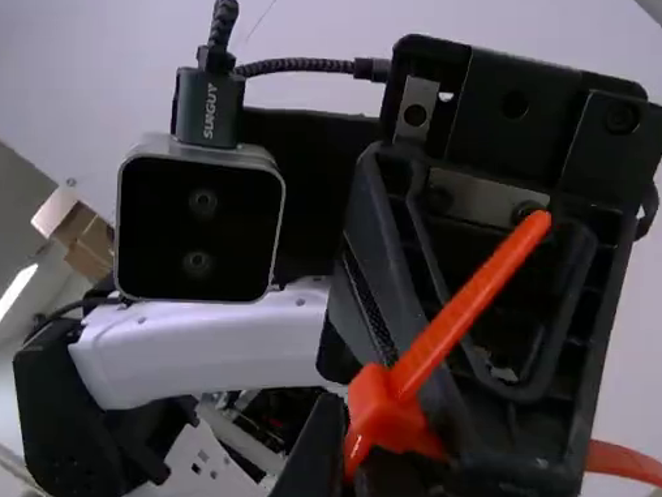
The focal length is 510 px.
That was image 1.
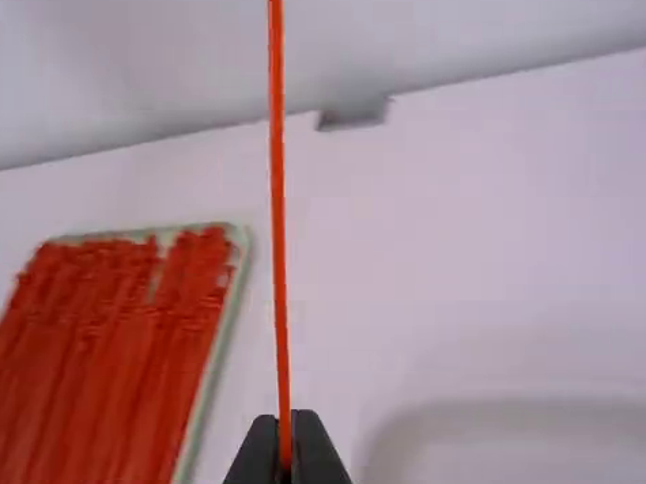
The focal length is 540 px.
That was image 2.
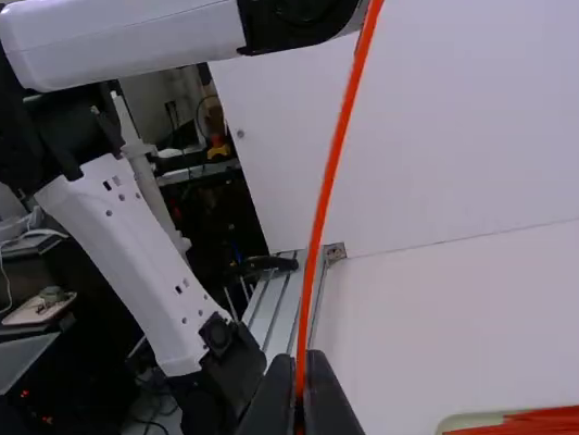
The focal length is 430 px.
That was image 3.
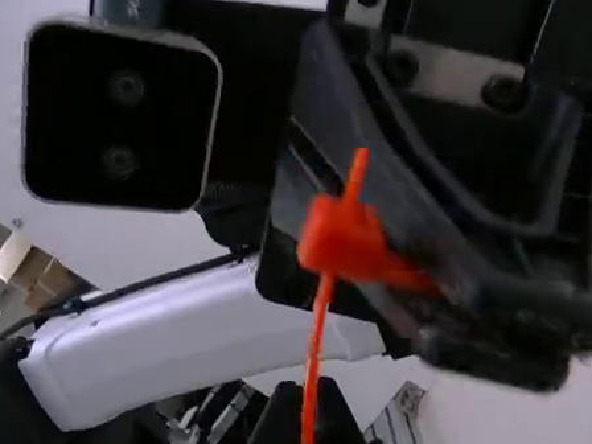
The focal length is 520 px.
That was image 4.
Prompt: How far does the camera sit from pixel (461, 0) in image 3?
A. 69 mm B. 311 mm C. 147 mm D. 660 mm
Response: D

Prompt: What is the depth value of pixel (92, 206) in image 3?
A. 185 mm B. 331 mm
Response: B

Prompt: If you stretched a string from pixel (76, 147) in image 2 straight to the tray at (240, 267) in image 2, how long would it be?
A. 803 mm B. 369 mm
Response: B

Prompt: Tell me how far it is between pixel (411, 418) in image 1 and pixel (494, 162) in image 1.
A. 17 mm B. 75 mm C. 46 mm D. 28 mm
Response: B

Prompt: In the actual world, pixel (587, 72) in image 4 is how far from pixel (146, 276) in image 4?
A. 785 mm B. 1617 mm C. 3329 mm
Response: A

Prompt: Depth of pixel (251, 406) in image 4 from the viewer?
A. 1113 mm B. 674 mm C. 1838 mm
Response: C

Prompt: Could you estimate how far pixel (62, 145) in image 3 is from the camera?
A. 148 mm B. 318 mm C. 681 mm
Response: B

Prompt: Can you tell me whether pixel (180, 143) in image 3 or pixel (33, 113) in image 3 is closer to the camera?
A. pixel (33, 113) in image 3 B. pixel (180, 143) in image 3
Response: A

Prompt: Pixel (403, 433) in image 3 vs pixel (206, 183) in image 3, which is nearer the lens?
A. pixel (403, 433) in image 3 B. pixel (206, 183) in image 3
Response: A

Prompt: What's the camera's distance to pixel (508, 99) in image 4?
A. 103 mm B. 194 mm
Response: A

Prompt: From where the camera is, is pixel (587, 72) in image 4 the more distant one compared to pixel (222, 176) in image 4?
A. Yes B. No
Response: B

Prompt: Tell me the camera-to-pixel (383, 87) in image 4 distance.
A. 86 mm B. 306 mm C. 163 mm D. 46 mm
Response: A

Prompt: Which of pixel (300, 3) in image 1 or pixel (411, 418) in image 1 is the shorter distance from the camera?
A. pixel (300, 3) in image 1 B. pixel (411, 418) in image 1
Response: B

